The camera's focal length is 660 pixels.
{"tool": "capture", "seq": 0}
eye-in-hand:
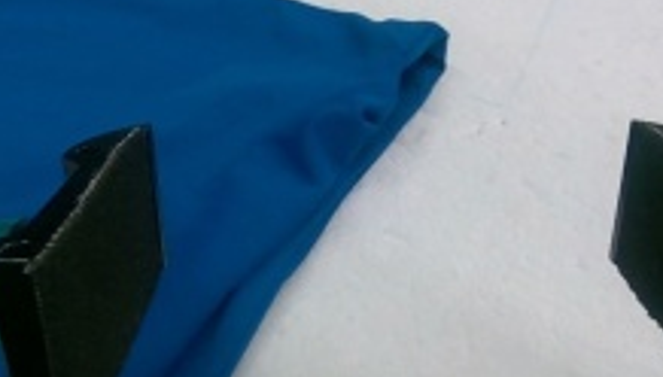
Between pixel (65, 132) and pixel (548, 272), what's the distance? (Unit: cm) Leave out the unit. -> 15.1
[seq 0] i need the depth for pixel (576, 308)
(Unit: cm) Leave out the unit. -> 17.6
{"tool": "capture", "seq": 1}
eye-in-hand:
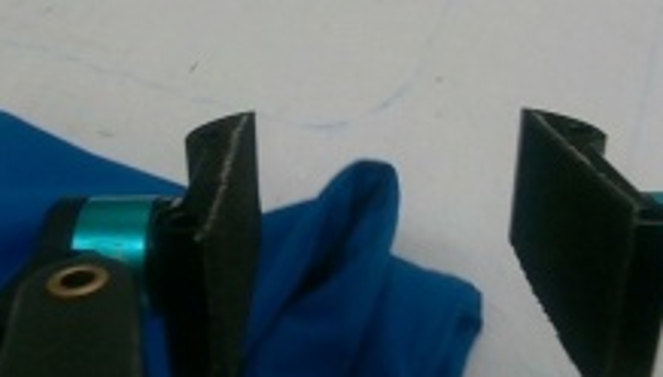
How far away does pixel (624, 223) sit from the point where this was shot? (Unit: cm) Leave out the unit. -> 7.9
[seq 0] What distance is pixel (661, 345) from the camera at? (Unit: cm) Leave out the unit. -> 17.0
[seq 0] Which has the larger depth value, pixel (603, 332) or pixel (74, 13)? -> pixel (74, 13)
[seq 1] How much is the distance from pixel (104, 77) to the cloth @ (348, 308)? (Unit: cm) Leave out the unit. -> 13.1
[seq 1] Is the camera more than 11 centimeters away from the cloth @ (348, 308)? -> yes
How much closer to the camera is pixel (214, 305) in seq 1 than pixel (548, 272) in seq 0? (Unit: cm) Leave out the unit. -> 10.3
